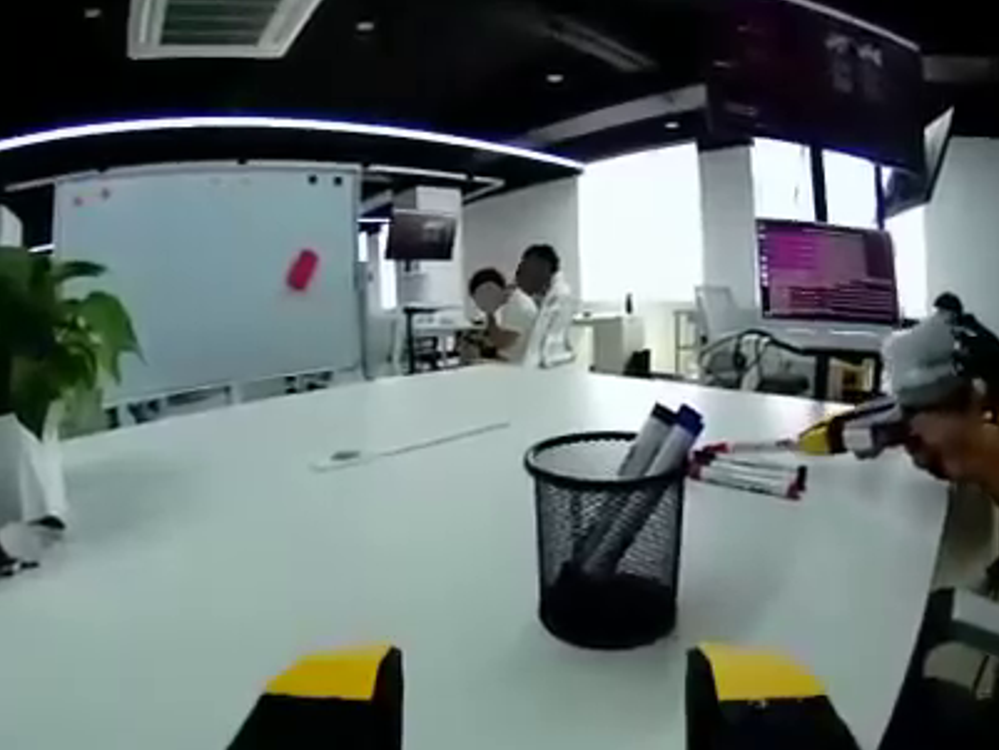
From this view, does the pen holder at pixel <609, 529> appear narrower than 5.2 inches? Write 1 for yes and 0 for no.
1
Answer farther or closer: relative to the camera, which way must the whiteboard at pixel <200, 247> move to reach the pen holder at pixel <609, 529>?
closer
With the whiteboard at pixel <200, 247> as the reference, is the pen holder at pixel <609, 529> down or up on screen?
down
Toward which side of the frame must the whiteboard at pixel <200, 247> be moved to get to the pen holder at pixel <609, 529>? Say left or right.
right
